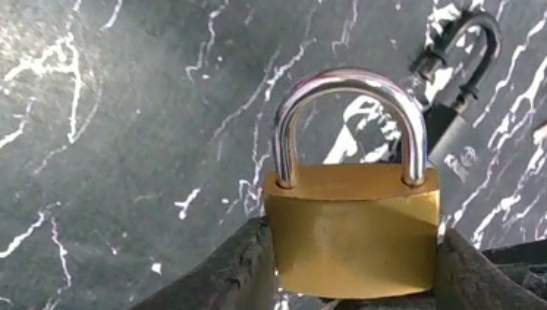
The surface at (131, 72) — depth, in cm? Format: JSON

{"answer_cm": 24.4}

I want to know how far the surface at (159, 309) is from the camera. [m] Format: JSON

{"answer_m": 0.096}

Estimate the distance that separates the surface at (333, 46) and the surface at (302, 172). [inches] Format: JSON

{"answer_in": 6.3}

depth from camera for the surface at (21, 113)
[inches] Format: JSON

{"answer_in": 9.1}

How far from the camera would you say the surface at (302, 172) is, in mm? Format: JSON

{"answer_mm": 140}

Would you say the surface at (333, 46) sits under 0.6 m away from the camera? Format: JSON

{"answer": true}

